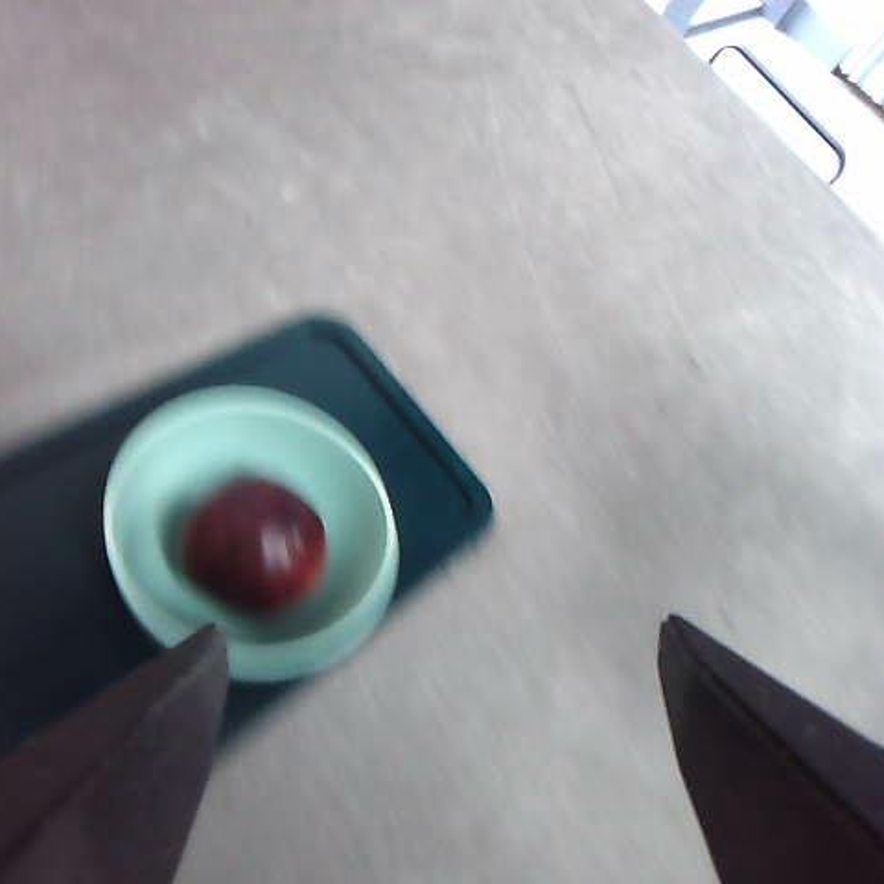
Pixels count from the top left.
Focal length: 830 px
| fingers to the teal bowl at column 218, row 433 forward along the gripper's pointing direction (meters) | 0.26 |
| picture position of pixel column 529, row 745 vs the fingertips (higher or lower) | lower |
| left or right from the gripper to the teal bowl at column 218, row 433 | left |
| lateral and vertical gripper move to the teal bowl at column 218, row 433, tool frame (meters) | left: 0.11 / down: 0.06 |
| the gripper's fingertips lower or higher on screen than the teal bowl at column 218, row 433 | lower |
